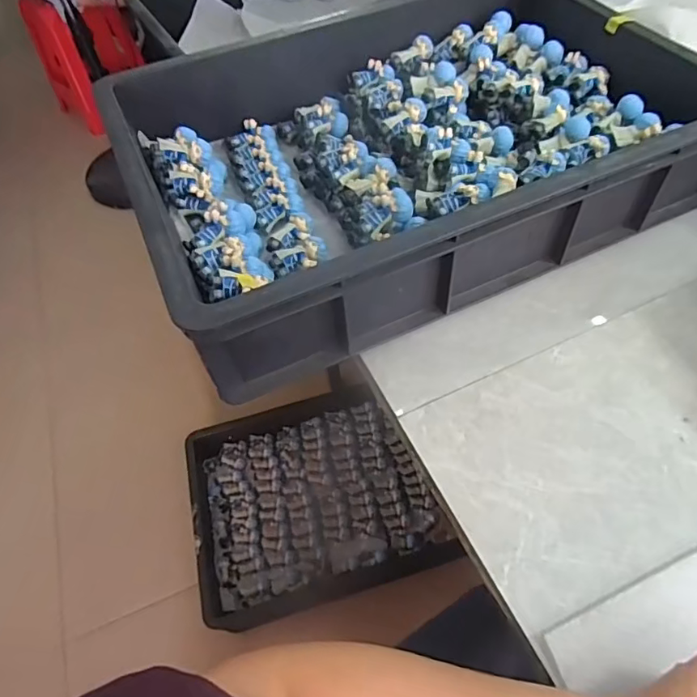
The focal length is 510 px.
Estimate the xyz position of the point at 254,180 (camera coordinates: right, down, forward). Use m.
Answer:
(-0.112, -0.201, 0.617)

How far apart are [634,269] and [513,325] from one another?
0.150 metres

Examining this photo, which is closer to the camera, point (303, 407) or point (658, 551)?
point (658, 551)

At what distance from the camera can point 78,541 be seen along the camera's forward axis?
1.189m

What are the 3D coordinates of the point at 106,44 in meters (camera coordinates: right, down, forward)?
(-0.960, -1.208, 2.059)

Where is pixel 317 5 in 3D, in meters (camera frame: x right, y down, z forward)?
(-0.056, -0.629, 0.944)

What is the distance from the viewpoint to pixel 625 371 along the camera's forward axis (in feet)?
1.503

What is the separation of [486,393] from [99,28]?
2.299 m

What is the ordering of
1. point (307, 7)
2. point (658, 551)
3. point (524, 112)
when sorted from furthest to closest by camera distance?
1. point (307, 7)
2. point (524, 112)
3. point (658, 551)

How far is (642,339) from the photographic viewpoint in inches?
18.80

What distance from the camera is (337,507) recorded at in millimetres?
1109

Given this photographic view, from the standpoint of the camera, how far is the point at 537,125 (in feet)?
1.831

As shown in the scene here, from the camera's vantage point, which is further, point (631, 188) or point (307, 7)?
point (307, 7)

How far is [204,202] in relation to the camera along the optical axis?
1.817 feet

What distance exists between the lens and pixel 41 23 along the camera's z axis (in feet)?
6.731

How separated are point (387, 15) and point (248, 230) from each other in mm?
374

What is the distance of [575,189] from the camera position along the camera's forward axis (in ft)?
1.436

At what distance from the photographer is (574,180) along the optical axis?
43.2cm

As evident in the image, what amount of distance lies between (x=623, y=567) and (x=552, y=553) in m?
0.049

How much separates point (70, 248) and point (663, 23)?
179.5cm

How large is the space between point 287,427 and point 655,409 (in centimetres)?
93.7

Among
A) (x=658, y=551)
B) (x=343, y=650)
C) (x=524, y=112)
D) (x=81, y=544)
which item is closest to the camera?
(x=343, y=650)

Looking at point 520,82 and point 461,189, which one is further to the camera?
point 520,82
